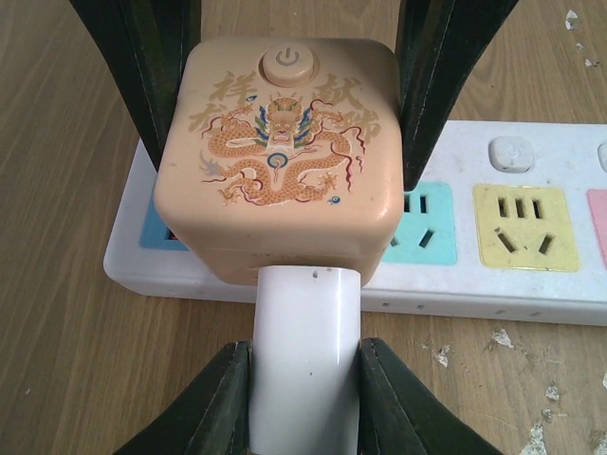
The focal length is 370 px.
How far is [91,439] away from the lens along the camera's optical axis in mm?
142

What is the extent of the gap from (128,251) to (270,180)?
87 mm

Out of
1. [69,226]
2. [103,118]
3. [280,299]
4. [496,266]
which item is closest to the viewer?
[280,299]

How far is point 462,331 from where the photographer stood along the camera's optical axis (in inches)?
5.93

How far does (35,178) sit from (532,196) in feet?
0.764

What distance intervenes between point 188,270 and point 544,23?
0.242 meters

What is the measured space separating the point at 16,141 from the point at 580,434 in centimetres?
29.5

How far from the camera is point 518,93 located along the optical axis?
19.6 cm

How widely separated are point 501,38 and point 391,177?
0.192m

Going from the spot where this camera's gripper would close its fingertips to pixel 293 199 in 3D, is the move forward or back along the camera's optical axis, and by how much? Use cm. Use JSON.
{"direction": "back", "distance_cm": 1.7}

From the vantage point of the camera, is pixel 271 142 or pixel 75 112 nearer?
pixel 271 142

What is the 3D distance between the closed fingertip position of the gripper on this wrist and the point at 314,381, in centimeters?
1.4

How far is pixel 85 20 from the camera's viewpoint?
2.89 inches

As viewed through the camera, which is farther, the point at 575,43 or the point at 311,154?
the point at 575,43

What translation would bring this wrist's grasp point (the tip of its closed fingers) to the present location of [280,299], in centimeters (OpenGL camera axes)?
(-0.6, 1.8, 0.8)

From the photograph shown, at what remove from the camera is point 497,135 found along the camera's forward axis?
5.97 inches

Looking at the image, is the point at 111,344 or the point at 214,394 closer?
the point at 214,394

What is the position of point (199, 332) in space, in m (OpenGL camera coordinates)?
(-0.043, -0.043, -0.157)

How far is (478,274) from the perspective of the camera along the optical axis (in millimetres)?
129

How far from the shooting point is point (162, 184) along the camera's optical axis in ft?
0.267

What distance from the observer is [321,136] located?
0.084m

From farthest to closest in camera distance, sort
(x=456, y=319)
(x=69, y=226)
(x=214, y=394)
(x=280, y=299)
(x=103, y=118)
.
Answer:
(x=103, y=118) > (x=69, y=226) > (x=456, y=319) > (x=280, y=299) > (x=214, y=394)

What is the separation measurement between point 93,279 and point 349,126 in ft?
0.469

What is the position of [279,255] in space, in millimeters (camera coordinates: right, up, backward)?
(-6, -6, -91)

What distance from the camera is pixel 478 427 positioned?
5.39 inches

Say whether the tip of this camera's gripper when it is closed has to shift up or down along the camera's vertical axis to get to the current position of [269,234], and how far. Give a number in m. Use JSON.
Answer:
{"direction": "up", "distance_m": 0.034}

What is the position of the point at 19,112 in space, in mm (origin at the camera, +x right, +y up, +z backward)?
(-162, 68, -211)
